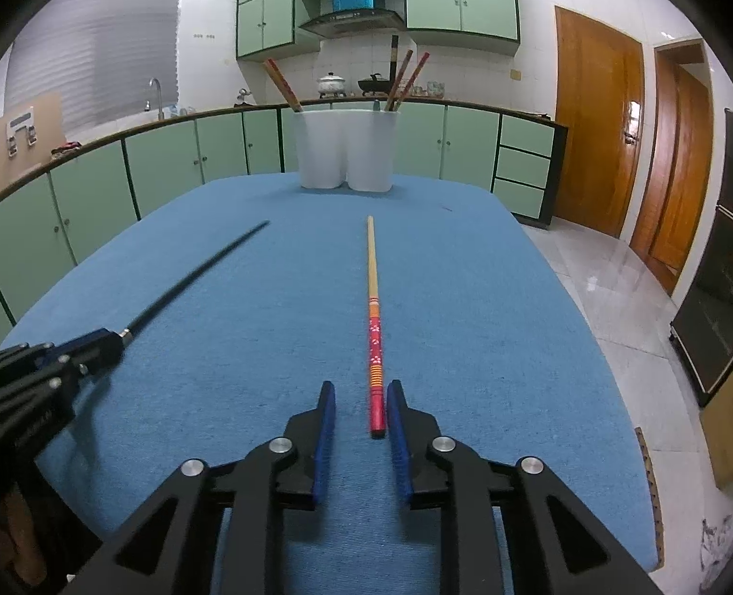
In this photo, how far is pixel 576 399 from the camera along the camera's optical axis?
4.82 inches

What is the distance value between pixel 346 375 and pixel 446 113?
6.671 feet

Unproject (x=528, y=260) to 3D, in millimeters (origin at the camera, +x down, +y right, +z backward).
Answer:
(-37, 156, -251)

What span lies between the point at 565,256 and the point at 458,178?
88.9cm

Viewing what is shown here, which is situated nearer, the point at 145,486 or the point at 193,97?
the point at 145,486

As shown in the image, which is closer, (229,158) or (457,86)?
(229,158)

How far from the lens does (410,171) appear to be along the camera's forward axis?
77.00 inches

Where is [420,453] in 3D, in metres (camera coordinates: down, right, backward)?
(0.043, 0.015, -0.072)

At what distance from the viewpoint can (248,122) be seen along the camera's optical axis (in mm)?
1724

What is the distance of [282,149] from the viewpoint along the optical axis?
216.0 cm

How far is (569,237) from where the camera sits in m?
1.750

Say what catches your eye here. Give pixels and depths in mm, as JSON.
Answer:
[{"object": "red chopstick", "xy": [373, 324], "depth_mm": 166}, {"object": "white holder", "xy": [346, 149], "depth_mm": 386}]

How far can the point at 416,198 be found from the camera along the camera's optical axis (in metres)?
0.388

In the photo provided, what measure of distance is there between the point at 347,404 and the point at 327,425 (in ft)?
0.106

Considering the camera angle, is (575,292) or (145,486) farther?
(575,292)

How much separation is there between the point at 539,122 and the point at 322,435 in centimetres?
212.6

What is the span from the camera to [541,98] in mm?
1658

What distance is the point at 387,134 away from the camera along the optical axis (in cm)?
35.9
